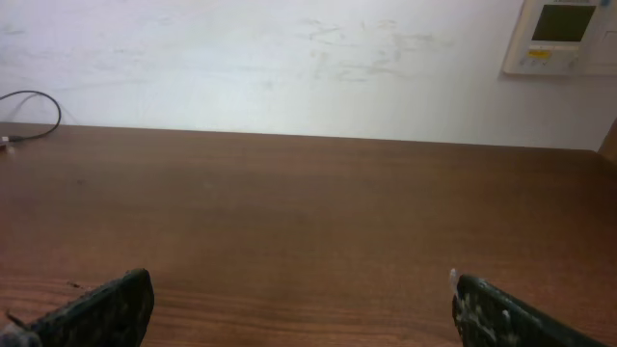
Pixel (84, 104) lies at roughly 614 mm from the camera.
Measured point to point, pixel (552, 183) and pixel (80, 219) are 679 mm apart.
Of pixel (300, 280) and pixel (80, 219), the more distant from the viewpoint is pixel (80, 219).
